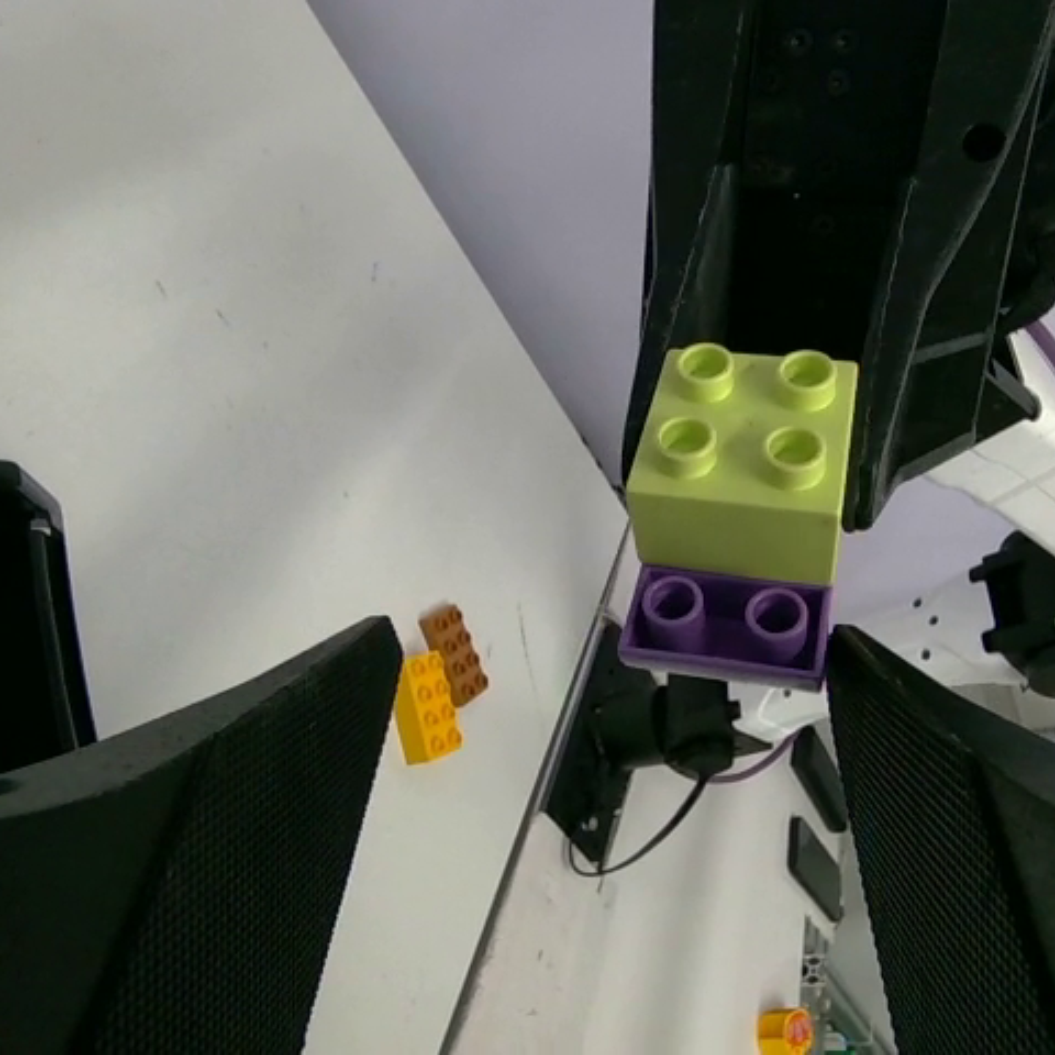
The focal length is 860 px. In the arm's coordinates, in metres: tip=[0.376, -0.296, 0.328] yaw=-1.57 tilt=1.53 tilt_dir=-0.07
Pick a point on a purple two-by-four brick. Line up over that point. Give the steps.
Purple two-by-four brick: pixel (704, 625)
Where the gripper would land: (607, 635)
Gap right in the picture ≈ -0.001 m
Gap up in the picture ≈ -0.004 m
Picture right, in the arm's axes = (cos(yaw), sin(yaw)) = (cos(-1.57), sin(-1.57)) = (0.001, -1.000)
Picture up, in the arm's axes = (-sin(yaw), cos(yaw)) = (1.000, 0.001)
Move = gap right × picture right + gap up × picture up = -0.001 × (0.001, -1.000) + (-0.004) × (1.000, 0.001) = (-0.004, 0.001) m
Goal = tip + move = (0.376, -0.296) + (-0.004, 0.001) = (0.372, -0.295) m
Distance to move = √((-0.004)² + 0.001²) = 0.004 m
Lined up before moving (within 0.02 m)? 0.004 < 0.02, so yes
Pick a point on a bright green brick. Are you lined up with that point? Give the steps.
Bright green brick: pixel (735, 493)
Where the gripper would land: (607, 635)
Gap right in the picture ≈ -0.020 m, ignoring height (the point only appears right of the landing spot because of the viewpoint)
Gap up in the picture ≈ 0.004 m
Picture right, in the arm's axes = (cos(yaw), sin(yaw)) = (cos(-1.57), sin(-1.57)) = (0.001, -1.000)
Picture up, in the arm's axes = (-sin(yaw), cos(yaw)) = (1.000, 0.001)
Move = gap right × picture right + gap up × picture up = -0.020 × (0.001, -1.000) + 0.004 × (1.000, 0.001) = (0.004, 0.020) m
Goal = tip + move = (0.376, -0.296) + (0.004, 0.020) = (0.380, -0.276) m
Distance to move = √(0.004² + 0.020²) = 0.02040 m
Lined up (within 0.02 m)? 0.02040 ≥ 0.02, so no
